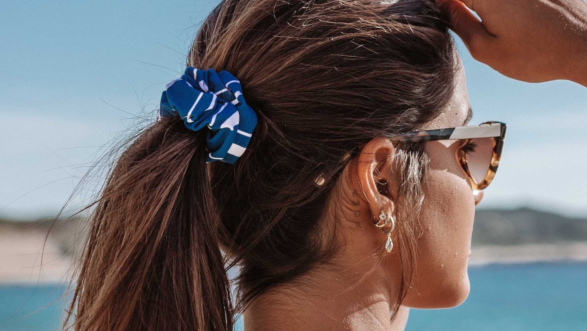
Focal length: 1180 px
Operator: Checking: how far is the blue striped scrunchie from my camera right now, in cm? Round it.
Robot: 76 cm, roughly.
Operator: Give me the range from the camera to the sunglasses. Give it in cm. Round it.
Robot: That's 84 cm.
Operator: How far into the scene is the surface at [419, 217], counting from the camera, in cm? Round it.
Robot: Roughly 80 cm.
